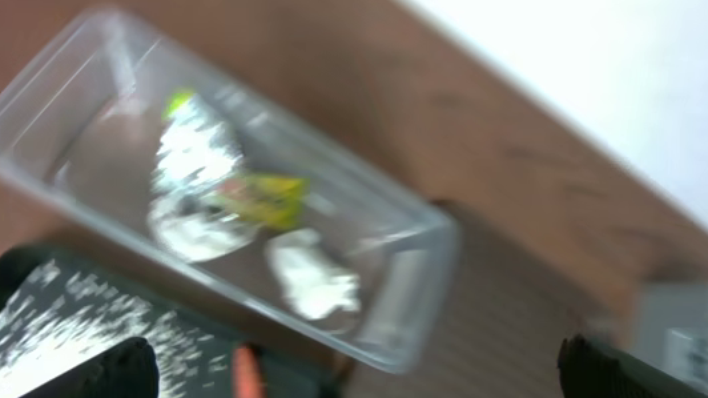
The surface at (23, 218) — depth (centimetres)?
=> That's 33.4 cm.
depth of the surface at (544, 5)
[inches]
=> The surface at (544, 5) sits about 18.6 in away.
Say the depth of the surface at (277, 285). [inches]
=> The depth is 15.3 in.
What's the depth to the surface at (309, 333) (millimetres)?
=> I'd estimate 311 mm.
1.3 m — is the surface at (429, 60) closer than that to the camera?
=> yes
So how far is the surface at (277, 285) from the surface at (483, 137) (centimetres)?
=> ~30.9 cm
